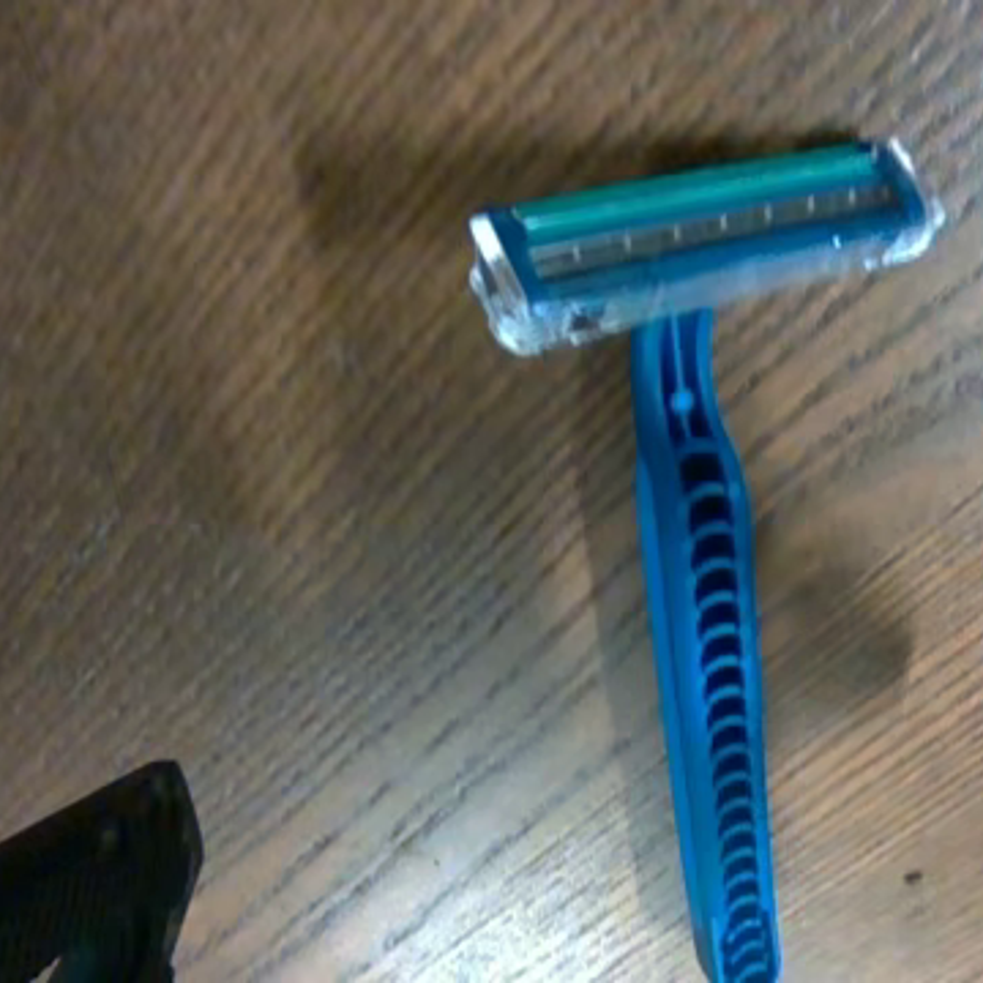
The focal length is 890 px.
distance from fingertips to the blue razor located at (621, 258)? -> 5.8cm
